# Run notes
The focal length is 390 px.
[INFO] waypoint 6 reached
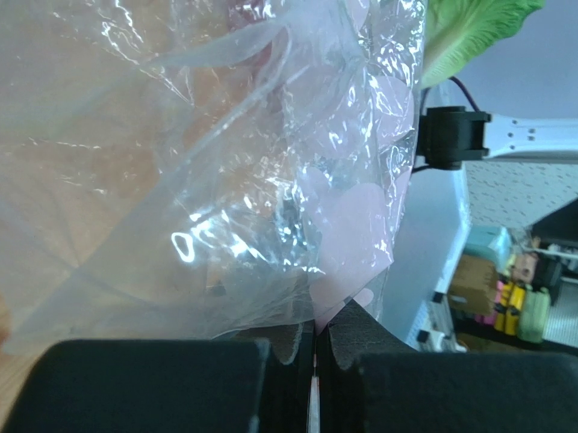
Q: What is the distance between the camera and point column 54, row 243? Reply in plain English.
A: 258 mm or so.
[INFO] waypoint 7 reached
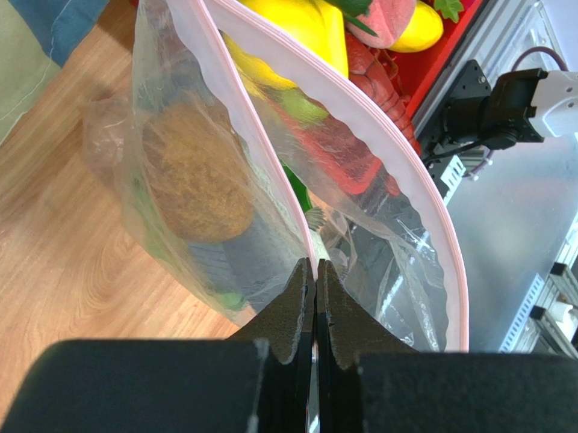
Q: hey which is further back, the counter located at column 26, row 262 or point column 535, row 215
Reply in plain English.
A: The farther one is point column 535, row 215.
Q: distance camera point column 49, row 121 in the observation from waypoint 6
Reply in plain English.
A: Looks like 250 mm.
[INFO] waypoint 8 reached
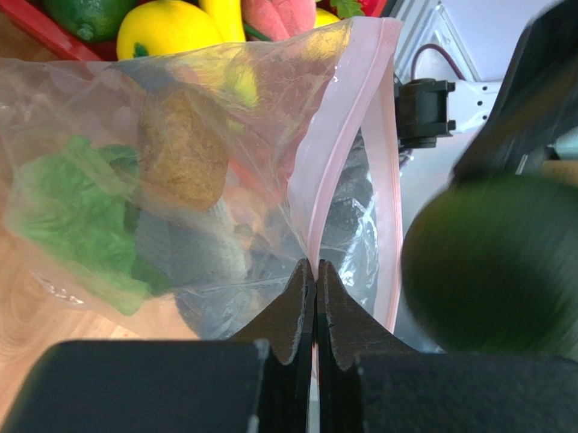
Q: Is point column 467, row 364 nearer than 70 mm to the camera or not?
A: yes
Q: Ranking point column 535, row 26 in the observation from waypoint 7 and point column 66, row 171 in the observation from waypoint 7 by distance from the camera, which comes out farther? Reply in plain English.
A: Point column 535, row 26 in the observation from waypoint 7 is the farther one.
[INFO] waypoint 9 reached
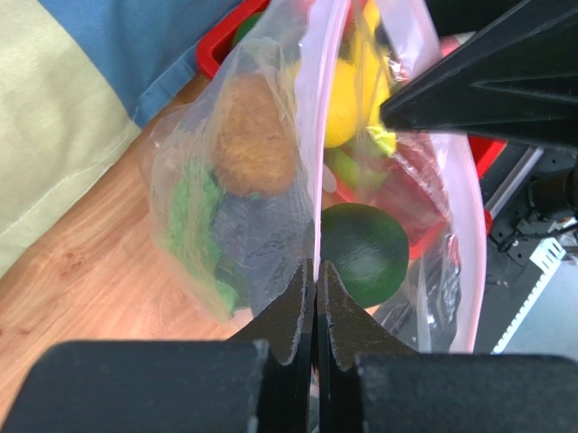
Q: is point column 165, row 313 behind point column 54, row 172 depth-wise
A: yes
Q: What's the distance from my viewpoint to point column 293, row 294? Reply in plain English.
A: Depth: 106 mm.
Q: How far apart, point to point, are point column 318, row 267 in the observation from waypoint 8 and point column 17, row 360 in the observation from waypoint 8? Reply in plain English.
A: Estimated: 353 mm.
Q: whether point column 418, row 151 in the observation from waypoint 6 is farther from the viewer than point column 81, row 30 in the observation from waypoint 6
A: yes
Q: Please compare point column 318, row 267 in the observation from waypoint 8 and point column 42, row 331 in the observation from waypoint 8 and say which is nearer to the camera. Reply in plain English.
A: Point column 318, row 267 in the observation from waypoint 8 is nearer.
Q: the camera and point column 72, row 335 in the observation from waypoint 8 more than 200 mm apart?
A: yes
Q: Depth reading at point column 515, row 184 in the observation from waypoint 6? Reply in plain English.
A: It's 2320 mm away.
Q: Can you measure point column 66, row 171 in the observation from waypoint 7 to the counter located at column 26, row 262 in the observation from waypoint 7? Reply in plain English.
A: Roughly 84 mm in a straight line.
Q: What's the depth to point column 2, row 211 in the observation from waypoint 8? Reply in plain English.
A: 341 mm, roughly.
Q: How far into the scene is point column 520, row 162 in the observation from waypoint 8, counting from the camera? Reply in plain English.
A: About 90 mm.
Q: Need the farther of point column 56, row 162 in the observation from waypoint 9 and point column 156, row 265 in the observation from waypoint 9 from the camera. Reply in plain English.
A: Point column 156, row 265 in the observation from waypoint 9 is more distant.
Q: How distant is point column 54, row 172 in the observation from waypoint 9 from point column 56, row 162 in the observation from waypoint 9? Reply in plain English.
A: Estimated: 10 mm.
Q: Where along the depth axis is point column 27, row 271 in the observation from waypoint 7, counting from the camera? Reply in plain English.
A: Estimated at 349 mm.
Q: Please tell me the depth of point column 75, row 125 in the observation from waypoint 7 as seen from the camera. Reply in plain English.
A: Around 351 mm.
